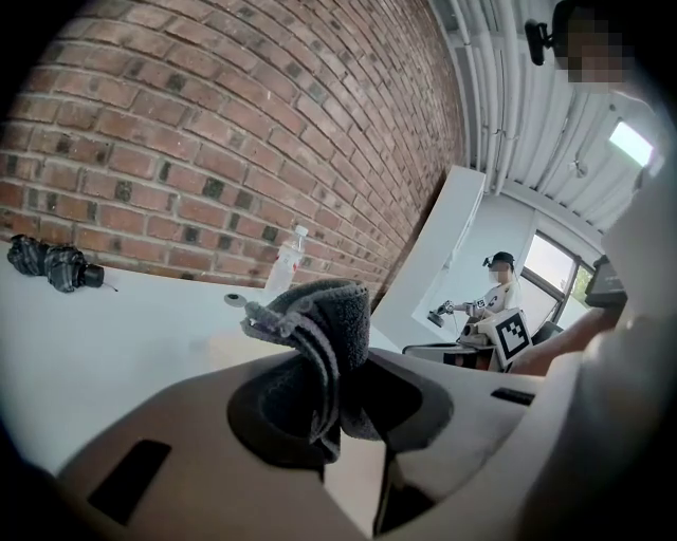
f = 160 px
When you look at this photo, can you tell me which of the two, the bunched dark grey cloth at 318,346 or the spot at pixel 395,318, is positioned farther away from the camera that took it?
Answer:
spot at pixel 395,318
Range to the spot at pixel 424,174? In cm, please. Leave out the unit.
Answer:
86
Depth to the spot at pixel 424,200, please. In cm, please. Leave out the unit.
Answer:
102
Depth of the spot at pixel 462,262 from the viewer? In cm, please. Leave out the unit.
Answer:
177
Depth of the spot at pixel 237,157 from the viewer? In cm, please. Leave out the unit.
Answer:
28
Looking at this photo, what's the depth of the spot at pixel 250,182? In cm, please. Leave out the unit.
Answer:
33
